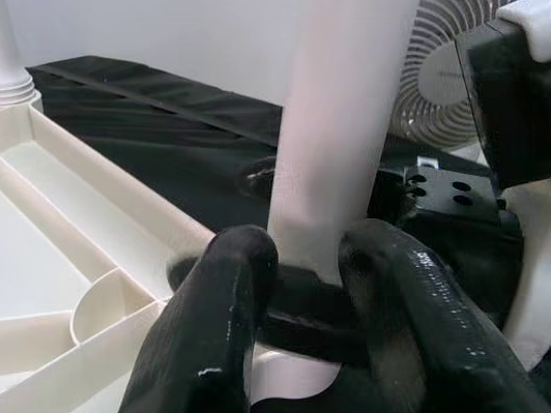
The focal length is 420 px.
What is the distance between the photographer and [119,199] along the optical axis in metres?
0.270

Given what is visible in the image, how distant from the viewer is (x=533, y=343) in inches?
4.44

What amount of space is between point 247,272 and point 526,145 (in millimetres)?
77

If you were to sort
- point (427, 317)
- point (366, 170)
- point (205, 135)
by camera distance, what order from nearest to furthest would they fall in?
point (427, 317)
point (366, 170)
point (205, 135)

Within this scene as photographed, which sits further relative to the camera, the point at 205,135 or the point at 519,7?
the point at 205,135

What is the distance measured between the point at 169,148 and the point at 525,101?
309mm

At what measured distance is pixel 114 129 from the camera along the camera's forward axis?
385 mm

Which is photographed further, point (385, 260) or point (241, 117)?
point (241, 117)

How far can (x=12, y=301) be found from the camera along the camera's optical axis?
0.191 meters

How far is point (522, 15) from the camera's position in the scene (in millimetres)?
97

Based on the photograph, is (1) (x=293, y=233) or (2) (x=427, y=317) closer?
(2) (x=427, y=317)

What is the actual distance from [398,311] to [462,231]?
2.53 inches

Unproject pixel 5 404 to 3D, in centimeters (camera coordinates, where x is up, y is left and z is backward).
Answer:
(-6.7, 9.1, -14.0)

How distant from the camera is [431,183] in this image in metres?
0.143

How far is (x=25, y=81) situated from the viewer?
13.30 inches

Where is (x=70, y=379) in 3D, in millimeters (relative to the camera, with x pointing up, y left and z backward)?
(-66, 77, -157)

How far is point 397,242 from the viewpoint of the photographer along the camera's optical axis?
0.260 ft

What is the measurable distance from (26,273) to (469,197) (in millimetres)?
204

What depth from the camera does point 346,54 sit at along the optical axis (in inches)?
4.84

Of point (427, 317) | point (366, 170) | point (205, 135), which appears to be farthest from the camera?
point (205, 135)

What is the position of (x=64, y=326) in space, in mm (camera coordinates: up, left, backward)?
(-50, 88, -173)

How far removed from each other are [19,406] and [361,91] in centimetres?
15.6

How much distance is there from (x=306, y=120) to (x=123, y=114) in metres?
0.335
